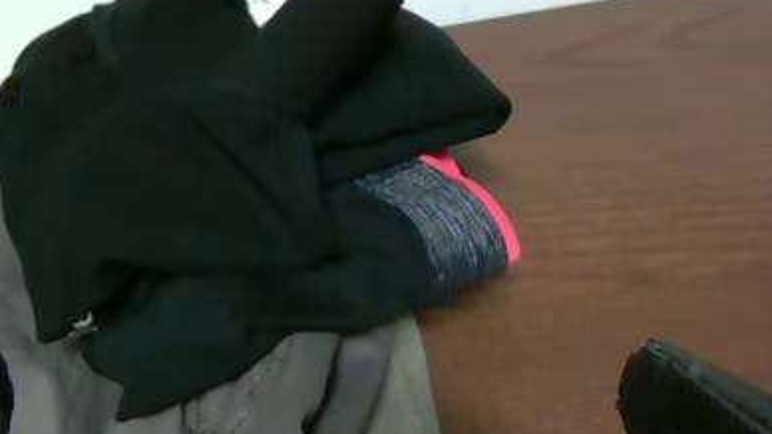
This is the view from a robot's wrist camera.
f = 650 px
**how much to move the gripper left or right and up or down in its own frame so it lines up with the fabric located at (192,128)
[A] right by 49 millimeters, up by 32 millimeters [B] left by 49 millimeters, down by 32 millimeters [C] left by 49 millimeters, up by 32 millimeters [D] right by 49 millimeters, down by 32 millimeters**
[B]

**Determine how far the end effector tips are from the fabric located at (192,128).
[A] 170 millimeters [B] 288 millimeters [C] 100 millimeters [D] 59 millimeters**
[A]

